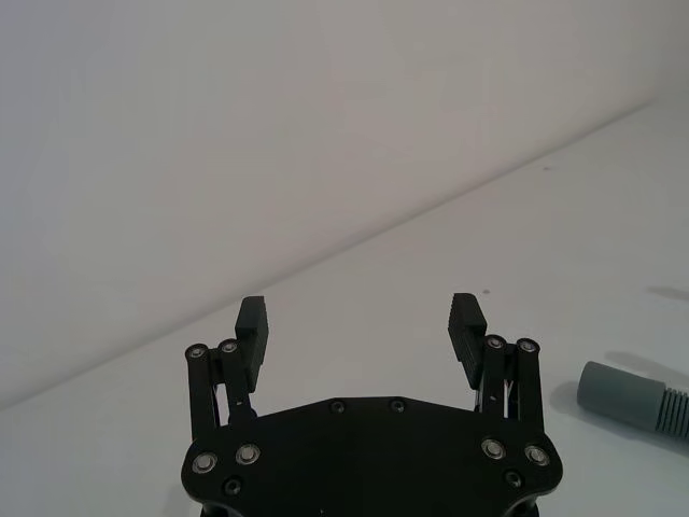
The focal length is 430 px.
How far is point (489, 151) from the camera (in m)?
0.520
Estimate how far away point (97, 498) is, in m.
0.248
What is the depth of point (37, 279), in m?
0.318
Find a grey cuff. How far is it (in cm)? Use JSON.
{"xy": [630, 395], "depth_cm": 21.7}
